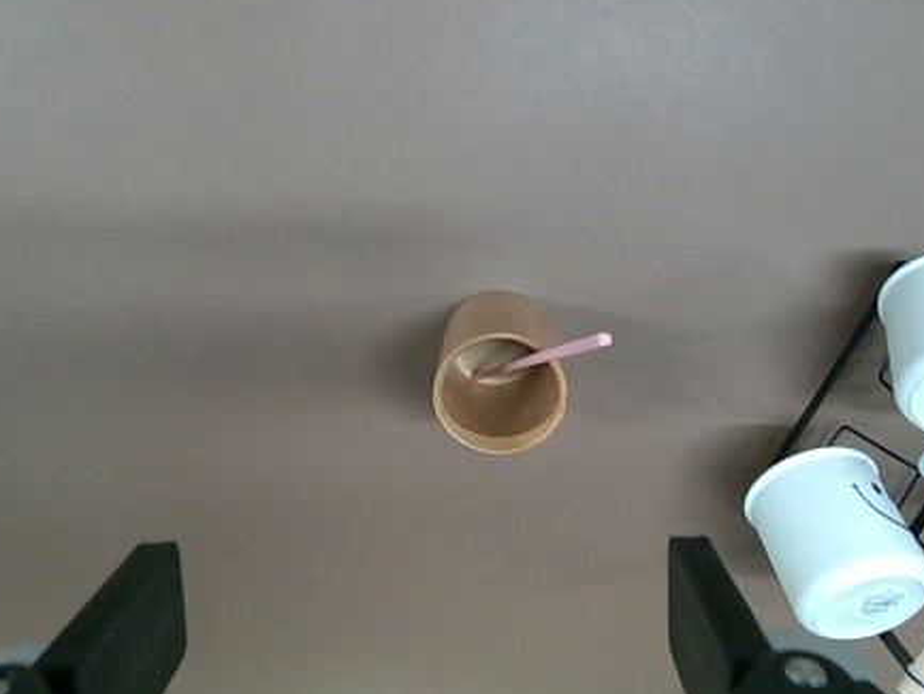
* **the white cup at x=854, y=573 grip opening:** 84 mm.
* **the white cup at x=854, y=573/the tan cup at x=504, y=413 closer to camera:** The white cup.
